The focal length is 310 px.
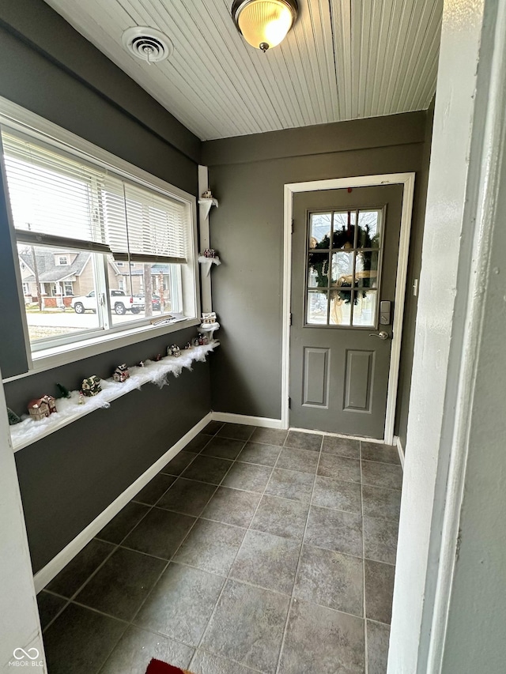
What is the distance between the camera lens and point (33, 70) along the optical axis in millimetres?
1347

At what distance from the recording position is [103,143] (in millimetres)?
1731

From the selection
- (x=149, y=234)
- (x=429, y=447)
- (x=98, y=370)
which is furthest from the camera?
(x=149, y=234)

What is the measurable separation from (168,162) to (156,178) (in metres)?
0.24

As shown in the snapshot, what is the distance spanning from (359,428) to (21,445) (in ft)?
8.02

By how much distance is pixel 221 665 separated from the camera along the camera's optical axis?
116cm

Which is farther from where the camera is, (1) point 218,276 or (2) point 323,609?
(1) point 218,276

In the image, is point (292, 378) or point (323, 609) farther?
point (292, 378)

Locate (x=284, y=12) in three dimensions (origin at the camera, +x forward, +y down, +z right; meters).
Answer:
(1.37, -1.43, 0.14)

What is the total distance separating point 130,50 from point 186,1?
427mm

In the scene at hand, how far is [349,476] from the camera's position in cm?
228

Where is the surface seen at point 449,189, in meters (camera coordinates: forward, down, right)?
(0.41, -0.19, 0.26)

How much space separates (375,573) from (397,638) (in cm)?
109

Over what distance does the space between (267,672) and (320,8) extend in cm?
275

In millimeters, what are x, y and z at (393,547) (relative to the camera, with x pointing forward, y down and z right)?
(1672, 1132, 755)

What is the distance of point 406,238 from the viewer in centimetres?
239

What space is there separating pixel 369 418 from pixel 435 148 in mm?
2546

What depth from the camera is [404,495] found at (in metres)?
0.66

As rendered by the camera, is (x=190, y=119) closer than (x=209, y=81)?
No

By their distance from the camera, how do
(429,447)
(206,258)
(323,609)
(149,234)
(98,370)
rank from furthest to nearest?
(206,258)
(149,234)
(98,370)
(323,609)
(429,447)

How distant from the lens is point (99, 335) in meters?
1.85

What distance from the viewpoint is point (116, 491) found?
194 centimetres

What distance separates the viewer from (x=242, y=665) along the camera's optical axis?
116cm
